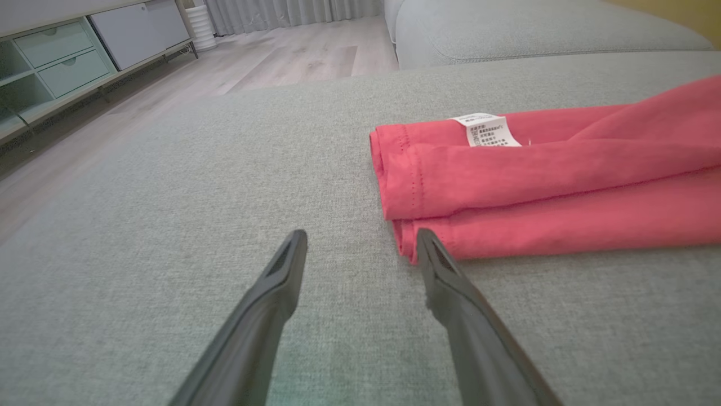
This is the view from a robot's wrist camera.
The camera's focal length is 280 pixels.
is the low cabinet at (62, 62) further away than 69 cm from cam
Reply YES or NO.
YES
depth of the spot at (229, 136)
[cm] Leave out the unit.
25.5
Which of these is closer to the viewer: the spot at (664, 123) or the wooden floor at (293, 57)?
spot at (664, 123)
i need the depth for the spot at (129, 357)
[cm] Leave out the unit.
12.0
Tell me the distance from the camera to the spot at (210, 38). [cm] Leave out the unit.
260.0
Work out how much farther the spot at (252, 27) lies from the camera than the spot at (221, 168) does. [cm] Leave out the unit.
290.6
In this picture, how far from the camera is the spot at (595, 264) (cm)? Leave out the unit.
12.0
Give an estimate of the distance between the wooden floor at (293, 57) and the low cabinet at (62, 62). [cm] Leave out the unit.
129.4
